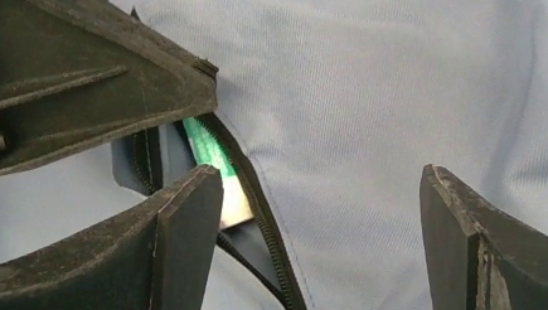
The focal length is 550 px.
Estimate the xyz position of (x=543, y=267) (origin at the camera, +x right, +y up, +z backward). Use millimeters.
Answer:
(38, -16, -73)

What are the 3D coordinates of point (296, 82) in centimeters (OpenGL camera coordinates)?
(1.1, 3.2, -23.8)

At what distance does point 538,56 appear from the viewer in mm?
186

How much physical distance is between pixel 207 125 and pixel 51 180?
0.122 m

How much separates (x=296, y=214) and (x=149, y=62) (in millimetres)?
89

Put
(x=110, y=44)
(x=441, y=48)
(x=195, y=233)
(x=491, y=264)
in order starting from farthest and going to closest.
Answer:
(x=441, y=48), (x=110, y=44), (x=195, y=233), (x=491, y=264)

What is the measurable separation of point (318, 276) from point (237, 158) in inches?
2.58

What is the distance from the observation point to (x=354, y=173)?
228 millimetres

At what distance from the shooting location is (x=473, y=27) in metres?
0.201

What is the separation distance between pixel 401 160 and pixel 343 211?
3.2cm

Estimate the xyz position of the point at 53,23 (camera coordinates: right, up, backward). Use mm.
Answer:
(-68, 42, -178)

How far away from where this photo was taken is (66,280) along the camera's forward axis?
7.7cm

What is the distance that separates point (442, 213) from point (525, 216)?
3.60 inches

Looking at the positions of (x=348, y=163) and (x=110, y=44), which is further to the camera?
(x=348, y=163)

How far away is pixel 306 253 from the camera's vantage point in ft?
0.753

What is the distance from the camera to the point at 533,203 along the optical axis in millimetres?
184

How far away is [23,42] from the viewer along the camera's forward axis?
0.588 feet

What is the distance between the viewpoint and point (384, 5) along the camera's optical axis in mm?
221

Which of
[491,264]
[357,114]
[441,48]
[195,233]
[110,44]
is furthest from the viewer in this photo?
[357,114]

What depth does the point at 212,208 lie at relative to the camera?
14.4 centimetres

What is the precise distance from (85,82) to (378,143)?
11.3 centimetres

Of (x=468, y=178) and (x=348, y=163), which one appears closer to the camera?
(x=468, y=178)

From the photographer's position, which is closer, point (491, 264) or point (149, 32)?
point (491, 264)
